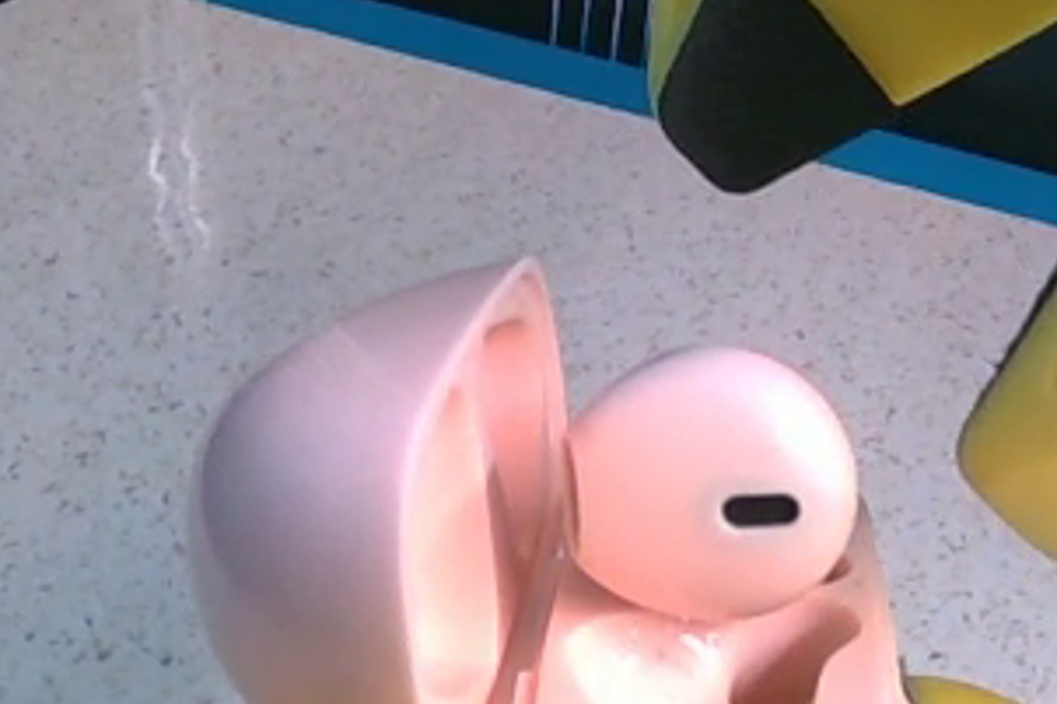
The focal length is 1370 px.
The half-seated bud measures 16 mm across.
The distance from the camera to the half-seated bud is 72 mm.
